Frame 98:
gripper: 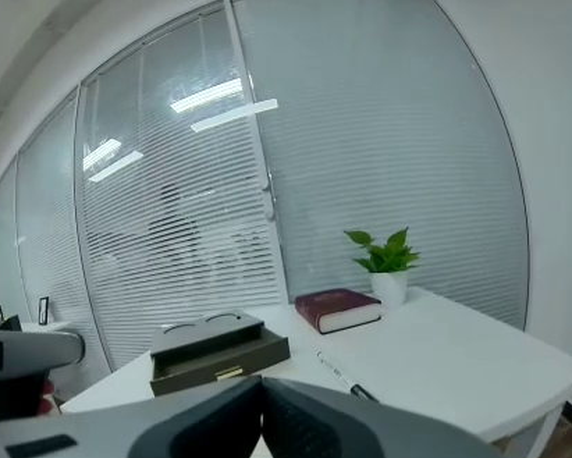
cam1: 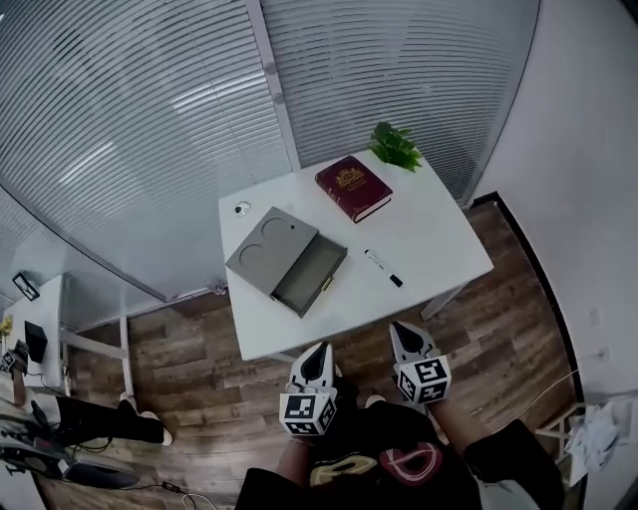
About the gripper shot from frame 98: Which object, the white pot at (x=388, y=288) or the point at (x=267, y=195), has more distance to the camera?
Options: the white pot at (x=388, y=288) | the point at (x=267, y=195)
the point at (x=267, y=195)
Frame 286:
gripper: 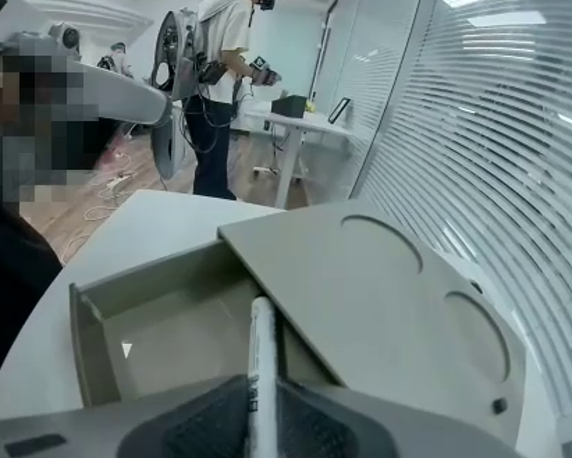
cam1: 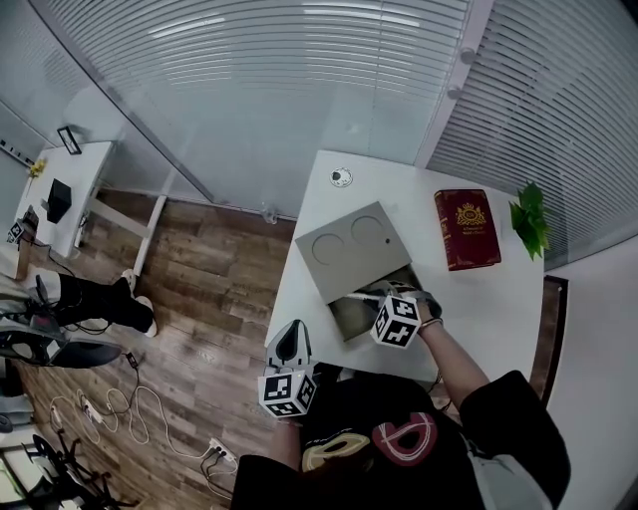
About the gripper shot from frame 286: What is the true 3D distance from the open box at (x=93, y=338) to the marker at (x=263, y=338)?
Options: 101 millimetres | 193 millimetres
101 millimetres
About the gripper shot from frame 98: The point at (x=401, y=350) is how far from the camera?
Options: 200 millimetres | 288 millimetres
288 millimetres
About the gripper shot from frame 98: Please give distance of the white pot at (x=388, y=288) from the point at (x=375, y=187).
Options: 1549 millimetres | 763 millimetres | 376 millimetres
376 millimetres
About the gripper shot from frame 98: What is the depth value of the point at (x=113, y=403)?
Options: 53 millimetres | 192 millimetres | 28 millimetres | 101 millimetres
192 millimetres
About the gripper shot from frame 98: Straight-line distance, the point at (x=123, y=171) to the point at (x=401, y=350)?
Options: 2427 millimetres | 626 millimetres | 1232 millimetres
1232 millimetres
